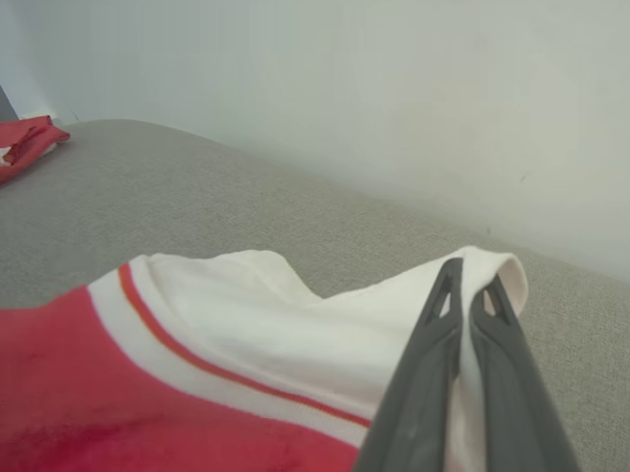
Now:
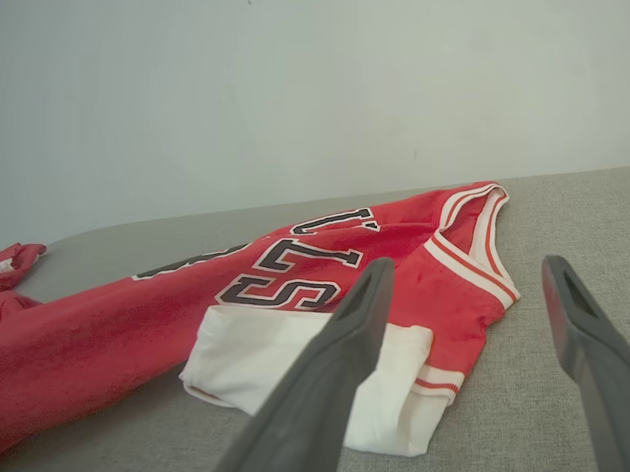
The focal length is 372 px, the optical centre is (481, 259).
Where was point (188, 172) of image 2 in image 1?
[274, 106]
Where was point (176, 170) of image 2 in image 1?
[263, 100]
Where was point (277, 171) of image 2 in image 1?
[367, 142]
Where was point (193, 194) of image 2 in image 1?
[273, 131]
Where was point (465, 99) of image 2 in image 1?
[627, 142]
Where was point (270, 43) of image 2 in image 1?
out of view
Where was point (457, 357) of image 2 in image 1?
out of view
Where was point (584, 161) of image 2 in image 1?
out of view
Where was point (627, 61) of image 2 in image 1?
out of view
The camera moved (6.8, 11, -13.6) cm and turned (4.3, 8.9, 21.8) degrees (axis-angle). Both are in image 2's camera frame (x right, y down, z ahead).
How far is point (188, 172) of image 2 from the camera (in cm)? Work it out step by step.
Same point in image 1: (274, 106)
Lens distortion: too large to triangulate
Depth ≈ 64.0 cm
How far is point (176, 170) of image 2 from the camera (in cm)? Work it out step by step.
Same point in image 1: (263, 100)
Lens distortion: too large to triangulate
Depth ≈ 64.0 cm
